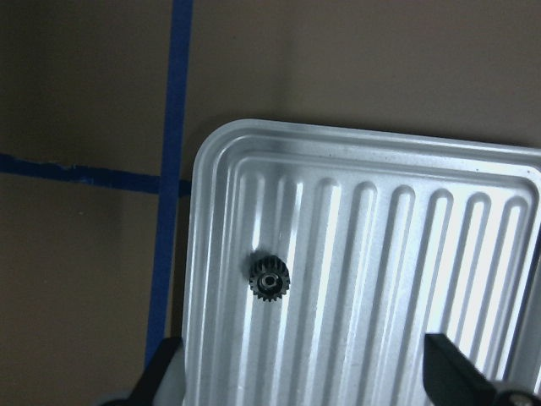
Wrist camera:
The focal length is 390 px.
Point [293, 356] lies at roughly 0.226m from the camera.
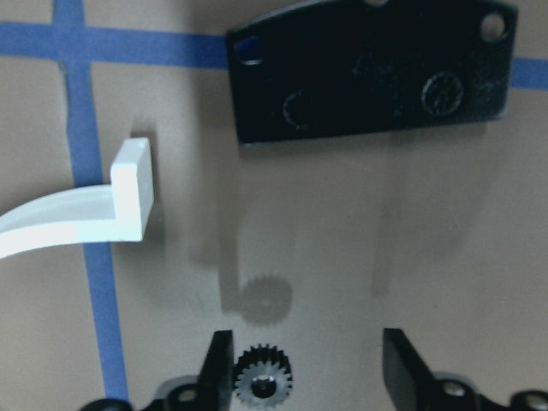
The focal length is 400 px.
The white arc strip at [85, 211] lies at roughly 0.123m from the camera.
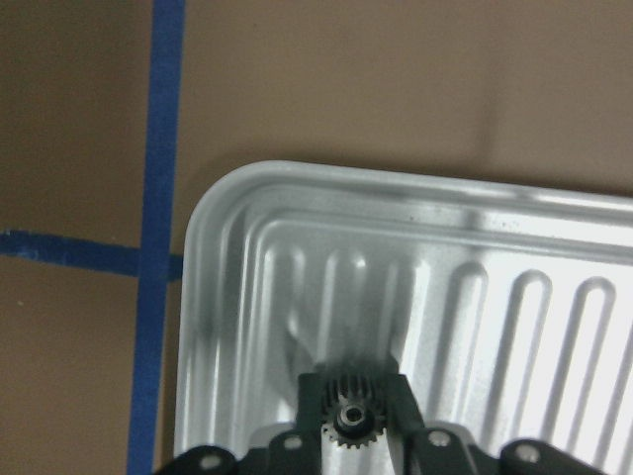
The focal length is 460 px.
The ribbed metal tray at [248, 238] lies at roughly 0.150m from the camera.
